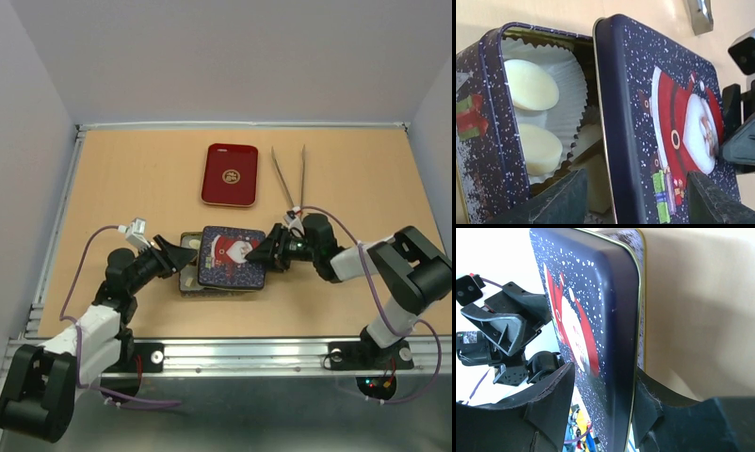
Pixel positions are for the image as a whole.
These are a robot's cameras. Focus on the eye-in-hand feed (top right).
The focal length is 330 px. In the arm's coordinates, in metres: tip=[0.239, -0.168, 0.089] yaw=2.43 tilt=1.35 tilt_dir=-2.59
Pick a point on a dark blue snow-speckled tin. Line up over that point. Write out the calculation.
Dark blue snow-speckled tin: pixel (472, 137)
Spot straight below the gripper: (528, 194)
Offset right in the image ≈ -0.050 m
Offset up in the image ≈ 0.017 m
Image right, in the arm's axes = (cos(yaw), sin(yaw)) = (cos(2.43), sin(2.43)) = (-0.757, 0.653)
Image up, in the arm's axes = (-sin(yaw), cos(yaw)) = (-0.653, -0.757)
Move = offset right × image right + offset up × image up = -0.050 × (-0.757, 0.653) + 0.017 × (-0.653, -0.757) = (0.027, -0.046) m
Target = tip + move = (0.239, -0.168) + (0.027, -0.046) = (0.266, -0.214) m
Length of the move = √(0.027² + (-0.046)²) = 0.053 m
Lined up already (within 0.02 m)? 0.053 ≥ 0.02, so no
